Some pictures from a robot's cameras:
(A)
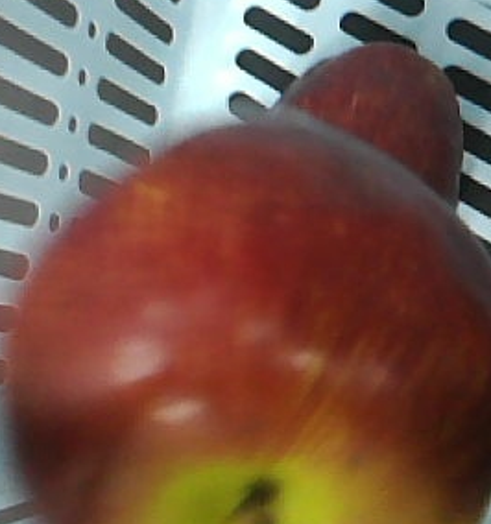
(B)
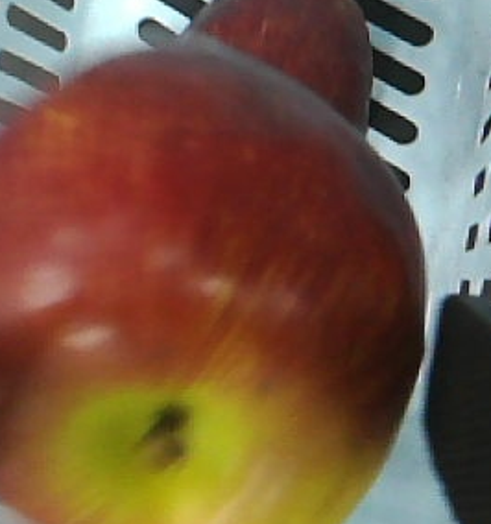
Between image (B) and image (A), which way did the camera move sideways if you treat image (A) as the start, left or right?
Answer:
Right.
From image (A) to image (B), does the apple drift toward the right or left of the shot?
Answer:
Left.
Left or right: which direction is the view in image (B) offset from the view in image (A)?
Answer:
Right.
